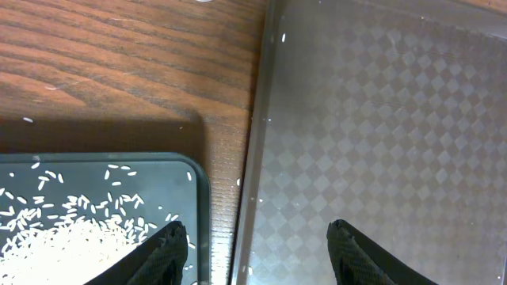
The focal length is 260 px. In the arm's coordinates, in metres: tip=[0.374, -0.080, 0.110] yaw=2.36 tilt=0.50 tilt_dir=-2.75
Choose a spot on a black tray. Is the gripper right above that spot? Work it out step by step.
Black tray: pixel (161, 183)
Spot straight below the gripper: (224, 184)
Offset right in the picture: about -0.049 m
Offset up in the picture: about 0.002 m
Picture right, in the arm's axes = (cos(yaw), sin(yaw)) = (cos(2.36), sin(2.36)) = (-0.710, 0.704)
Picture up, in the arm's axes = (-sin(yaw), cos(yaw)) = (-0.704, -0.710)
Move = offset right * picture right + offset up * picture up = -0.049 * (-0.710, 0.704) + 0.002 * (-0.704, -0.710) = (0.033, -0.036) m
Target = tip + move = (0.374, -0.080) + (0.033, -0.036) = (0.407, -0.116) m
Length of the move = sqrt(0.033^2 + (-0.036)^2) = 0.049 m
Lined up (within 0.02 m)? 0.049 >= 0.02, so no
